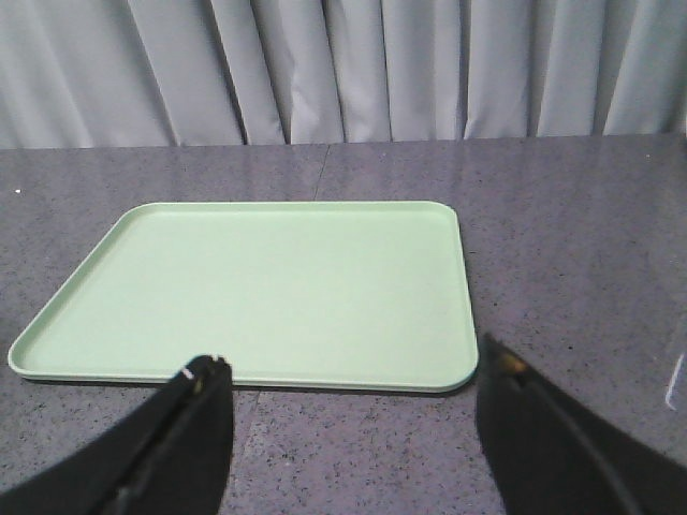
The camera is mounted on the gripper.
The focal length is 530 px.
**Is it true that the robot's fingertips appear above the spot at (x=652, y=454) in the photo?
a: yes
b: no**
a

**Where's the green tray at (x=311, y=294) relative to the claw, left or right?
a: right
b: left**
b

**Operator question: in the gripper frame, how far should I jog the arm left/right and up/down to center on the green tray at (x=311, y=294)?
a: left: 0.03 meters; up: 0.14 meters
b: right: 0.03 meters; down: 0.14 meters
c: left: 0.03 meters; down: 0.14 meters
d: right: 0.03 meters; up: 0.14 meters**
c

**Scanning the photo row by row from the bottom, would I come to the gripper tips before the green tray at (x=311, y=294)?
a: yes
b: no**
a

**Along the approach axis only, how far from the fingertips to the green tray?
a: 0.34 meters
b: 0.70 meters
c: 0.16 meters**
a

